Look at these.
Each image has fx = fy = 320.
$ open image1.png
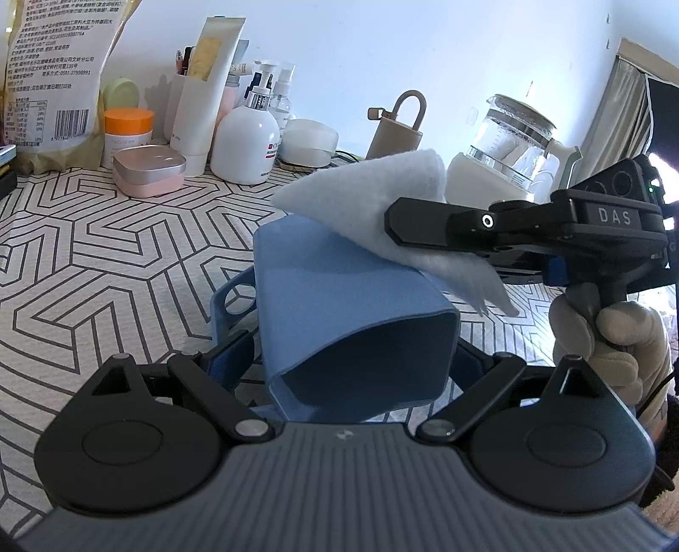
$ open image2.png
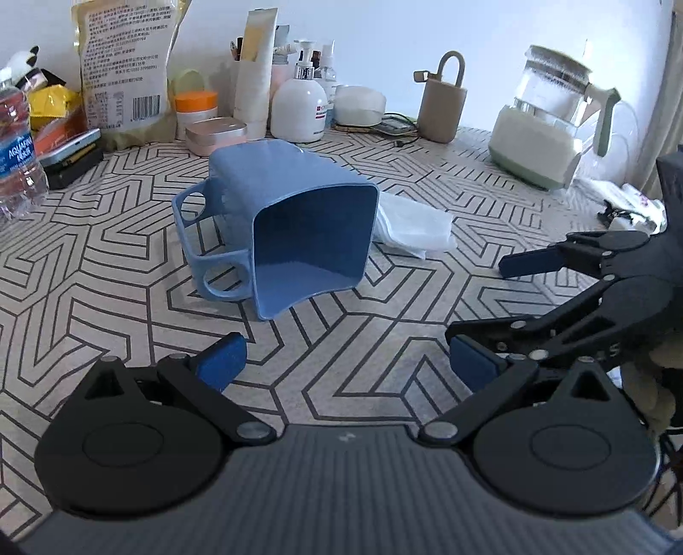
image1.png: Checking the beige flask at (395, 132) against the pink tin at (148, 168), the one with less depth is the pink tin.
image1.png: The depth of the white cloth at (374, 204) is 0.121m.
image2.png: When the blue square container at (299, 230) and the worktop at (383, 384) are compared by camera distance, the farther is the blue square container.
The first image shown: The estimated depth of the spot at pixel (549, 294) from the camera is 0.420m.
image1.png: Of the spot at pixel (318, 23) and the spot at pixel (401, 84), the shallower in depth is the spot at pixel (318, 23).
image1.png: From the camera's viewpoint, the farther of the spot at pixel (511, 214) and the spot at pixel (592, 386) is the spot at pixel (511, 214).
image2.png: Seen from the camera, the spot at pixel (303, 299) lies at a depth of 0.187m.
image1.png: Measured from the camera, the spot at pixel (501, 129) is 0.431m away.
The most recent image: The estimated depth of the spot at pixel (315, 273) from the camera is 0.203m.
